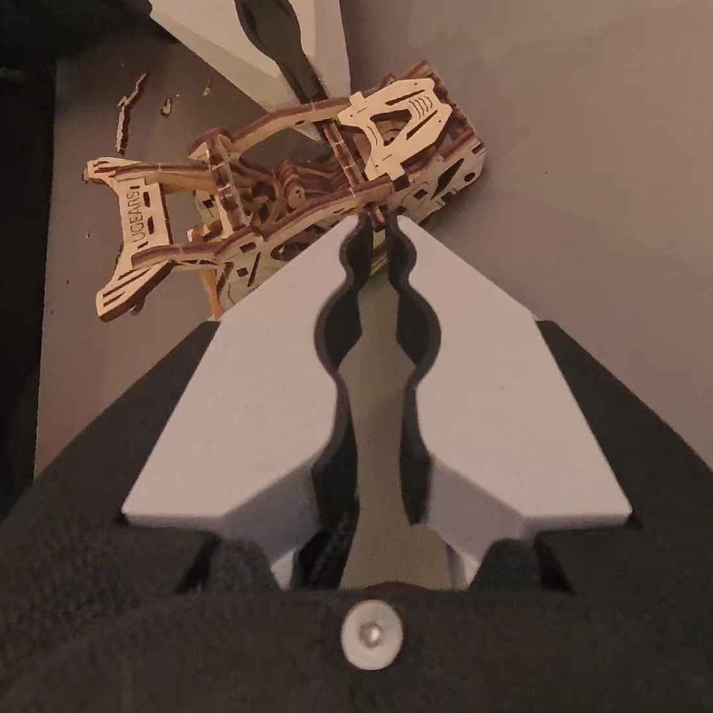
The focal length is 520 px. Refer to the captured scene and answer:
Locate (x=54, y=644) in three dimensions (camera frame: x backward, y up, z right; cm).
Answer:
(-5.9, -2.7, -2.9)

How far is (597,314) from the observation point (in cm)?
12.6

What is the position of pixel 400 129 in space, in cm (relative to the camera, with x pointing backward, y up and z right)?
(-14.8, 6.9, 1.4)

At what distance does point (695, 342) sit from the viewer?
0.113 meters

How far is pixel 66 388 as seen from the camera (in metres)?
0.312

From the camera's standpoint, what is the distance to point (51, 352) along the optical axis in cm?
33.4

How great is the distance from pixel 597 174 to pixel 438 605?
0.377ft

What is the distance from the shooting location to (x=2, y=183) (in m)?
0.337

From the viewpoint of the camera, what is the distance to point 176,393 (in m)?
0.083

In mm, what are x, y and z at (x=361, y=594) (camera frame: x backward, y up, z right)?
(-57, -23, 1)

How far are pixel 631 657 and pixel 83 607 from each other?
5.4cm

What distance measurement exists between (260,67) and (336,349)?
10.1 cm

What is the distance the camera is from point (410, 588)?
0.155 meters

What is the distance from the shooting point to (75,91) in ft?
1.226

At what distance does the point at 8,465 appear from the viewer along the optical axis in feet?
1.290
